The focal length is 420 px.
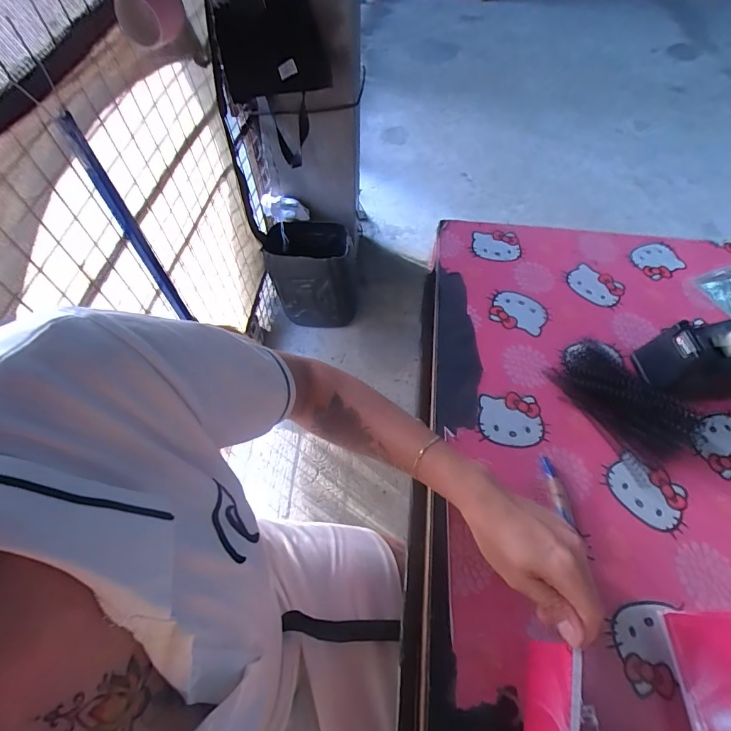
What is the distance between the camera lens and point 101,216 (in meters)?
0.717

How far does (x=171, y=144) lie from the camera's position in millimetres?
889

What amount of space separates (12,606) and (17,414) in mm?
80

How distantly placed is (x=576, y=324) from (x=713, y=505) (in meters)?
0.269

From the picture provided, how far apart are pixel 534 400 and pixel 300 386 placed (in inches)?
11.82

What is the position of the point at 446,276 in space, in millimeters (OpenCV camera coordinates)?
(127, -140, 660)

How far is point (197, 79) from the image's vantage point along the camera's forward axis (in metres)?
0.954

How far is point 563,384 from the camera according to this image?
0.543 metres

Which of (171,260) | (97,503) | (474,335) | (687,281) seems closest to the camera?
(97,503)

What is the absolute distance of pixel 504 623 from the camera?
1.341ft

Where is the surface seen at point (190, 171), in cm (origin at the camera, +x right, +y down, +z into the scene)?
(-40.2, -44.6, 97.0)

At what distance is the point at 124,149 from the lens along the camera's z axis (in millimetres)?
756

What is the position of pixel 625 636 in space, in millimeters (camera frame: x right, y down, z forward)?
(247, 258, 401)

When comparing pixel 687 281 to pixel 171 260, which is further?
pixel 171 260

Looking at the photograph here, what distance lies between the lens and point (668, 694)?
1.243 feet

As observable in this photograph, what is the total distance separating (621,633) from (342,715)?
328 millimetres

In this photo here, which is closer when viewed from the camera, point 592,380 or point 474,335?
point 592,380

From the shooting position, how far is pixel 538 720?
1.126 ft

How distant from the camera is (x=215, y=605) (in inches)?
9.91

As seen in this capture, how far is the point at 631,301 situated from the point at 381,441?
1.579ft

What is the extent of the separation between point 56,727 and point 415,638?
13.35 inches

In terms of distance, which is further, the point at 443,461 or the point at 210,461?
the point at 443,461

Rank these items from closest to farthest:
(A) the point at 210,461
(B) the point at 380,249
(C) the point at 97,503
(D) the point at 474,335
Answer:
(C) the point at 97,503
(A) the point at 210,461
(D) the point at 474,335
(B) the point at 380,249
